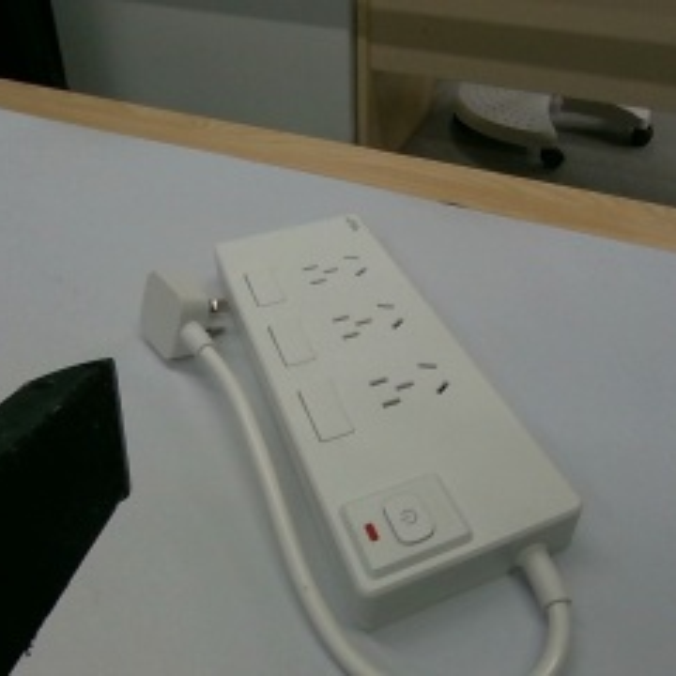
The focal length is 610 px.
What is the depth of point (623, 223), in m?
0.427
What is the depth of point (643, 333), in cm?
31.2
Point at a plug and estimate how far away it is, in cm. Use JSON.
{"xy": [176, 302], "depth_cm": 28.3}
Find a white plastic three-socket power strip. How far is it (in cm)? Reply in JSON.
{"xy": [437, 488], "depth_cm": 21.6}
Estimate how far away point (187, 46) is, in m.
1.546
